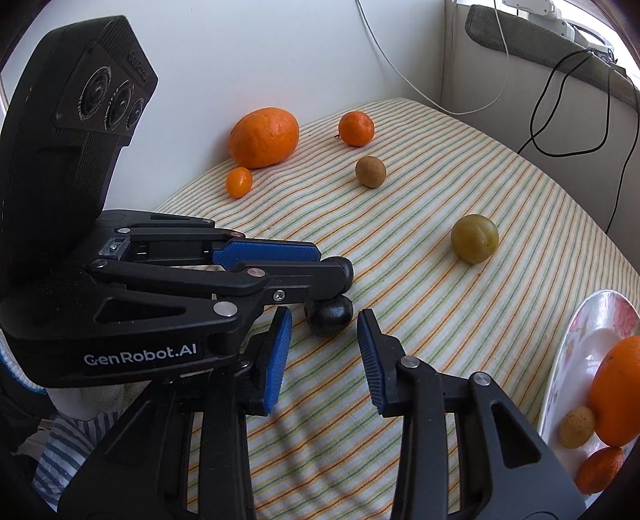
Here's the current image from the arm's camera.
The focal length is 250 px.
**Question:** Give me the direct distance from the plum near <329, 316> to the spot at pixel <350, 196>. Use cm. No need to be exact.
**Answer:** I get 11 centimetres.

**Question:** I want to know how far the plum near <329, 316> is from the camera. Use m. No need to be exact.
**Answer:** About 0.12 metres.

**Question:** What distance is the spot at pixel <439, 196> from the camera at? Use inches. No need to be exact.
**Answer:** The camera is 7 inches from the spot at pixel <439, 196>.

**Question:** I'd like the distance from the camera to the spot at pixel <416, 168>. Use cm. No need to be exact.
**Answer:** Maybe 20 centimetres.

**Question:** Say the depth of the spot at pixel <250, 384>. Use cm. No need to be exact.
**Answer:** About 7 centimetres.

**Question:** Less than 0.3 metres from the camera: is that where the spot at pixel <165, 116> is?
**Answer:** Yes

